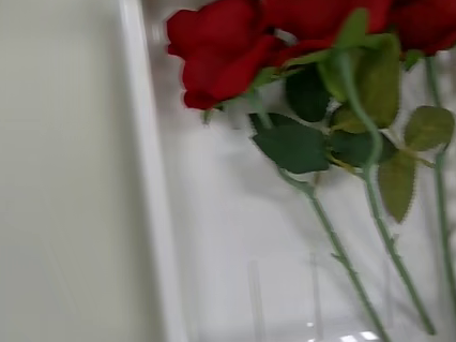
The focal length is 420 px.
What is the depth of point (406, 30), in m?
0.265
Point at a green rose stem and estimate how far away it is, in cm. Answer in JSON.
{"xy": [431, 80], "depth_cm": 32.9}
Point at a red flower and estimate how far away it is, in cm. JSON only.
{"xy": [222, 49], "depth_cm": 25.4}
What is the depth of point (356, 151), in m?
0.280
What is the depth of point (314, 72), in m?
0.277
